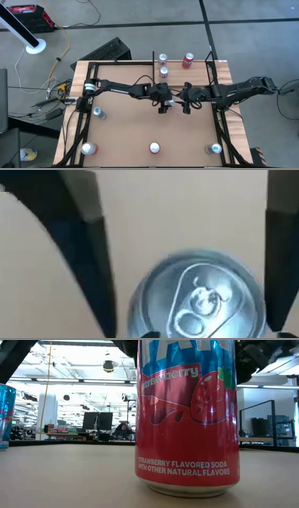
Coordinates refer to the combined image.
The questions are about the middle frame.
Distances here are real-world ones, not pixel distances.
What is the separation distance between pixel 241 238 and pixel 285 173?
0.176m

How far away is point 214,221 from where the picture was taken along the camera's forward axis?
317 millimetres

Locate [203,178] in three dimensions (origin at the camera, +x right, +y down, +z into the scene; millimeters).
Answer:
(56, -75, 348)

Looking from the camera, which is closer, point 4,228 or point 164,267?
point 164,267

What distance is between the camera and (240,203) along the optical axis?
1.084ft

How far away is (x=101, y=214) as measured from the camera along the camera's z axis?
14.5 centimetres

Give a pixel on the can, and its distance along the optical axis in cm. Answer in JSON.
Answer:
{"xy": [200, 321], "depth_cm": 13.7}

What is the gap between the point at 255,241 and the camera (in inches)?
11.99

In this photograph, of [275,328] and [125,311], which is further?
[125,311]

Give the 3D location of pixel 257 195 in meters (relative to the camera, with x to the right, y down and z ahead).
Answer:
(0.109, -0.059, 0.337)

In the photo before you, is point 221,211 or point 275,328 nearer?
point 275,328

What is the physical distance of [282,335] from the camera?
97 millimetres

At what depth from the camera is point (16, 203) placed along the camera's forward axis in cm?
32.3

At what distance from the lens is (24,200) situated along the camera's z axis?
118 millimetres

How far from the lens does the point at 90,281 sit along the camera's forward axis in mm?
131

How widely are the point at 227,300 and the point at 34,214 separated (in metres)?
0.082
